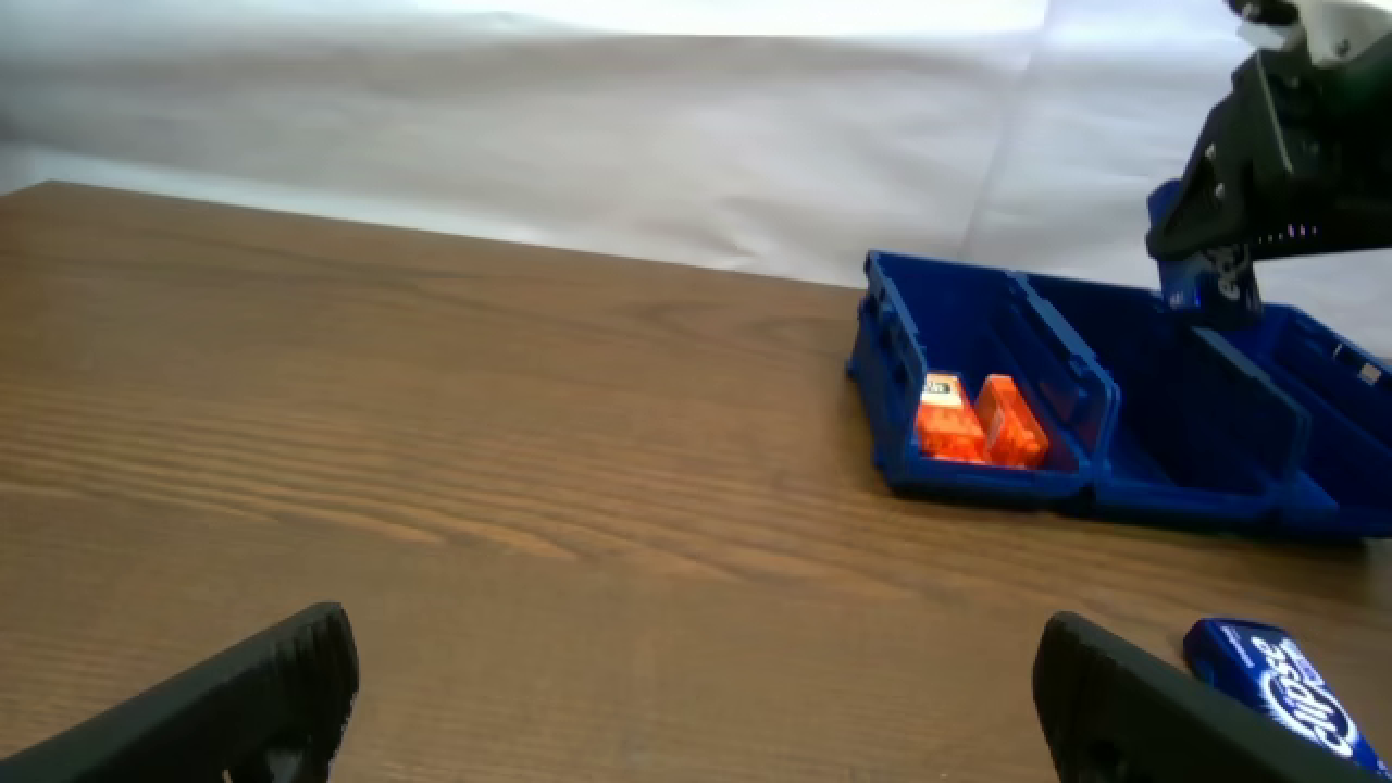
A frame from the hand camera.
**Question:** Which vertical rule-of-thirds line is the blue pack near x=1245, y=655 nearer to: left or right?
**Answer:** Right.

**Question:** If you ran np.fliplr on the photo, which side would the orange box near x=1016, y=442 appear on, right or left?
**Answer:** Left.

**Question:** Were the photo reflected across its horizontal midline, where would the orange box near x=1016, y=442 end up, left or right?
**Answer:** Right.

